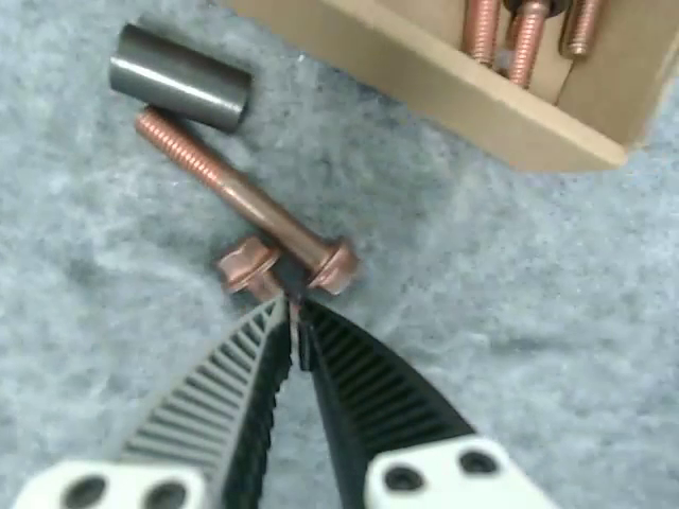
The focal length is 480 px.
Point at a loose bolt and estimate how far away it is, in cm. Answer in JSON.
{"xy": [239, 196], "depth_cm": 13.7}
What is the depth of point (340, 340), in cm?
10.9
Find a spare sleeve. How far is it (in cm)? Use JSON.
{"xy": [179, 77], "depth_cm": 12.6}
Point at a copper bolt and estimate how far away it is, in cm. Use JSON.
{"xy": [249, 265], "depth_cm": 13.7}
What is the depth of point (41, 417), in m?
0.139
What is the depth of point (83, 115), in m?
0.136
